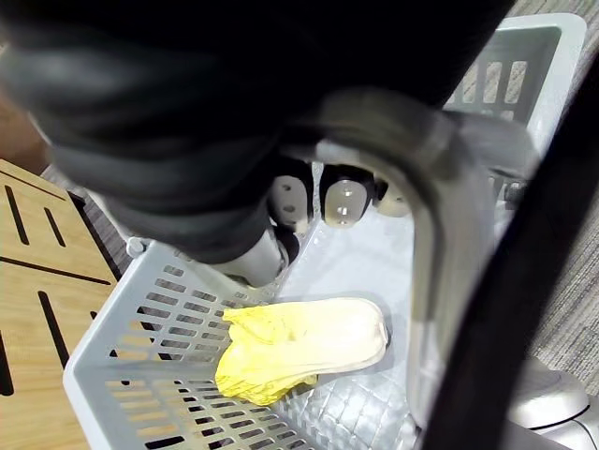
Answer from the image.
In this picture, how far from the camera is the spot at pixel column 213, row 190?
A: 0.6 centimeters B: 1.4 centimeters C: 2.9 centimeters D: 6.3 centimeters
D
For the log: distance between the spot at pixel column 196, row 329 and the spot at pixel column 242, row 397?
A: 9.4 centimeters B: 18.4 centimeters C: 13.2 centimeters D: 25.8 centimeters
A
Is it the spot at pixel column 242, row 397 or the spot at pixel column 342, row 189 that's closer to the camera?
A: the spot at pixel column 342, row 189 B: the spot at pixel column 242, row 397
A
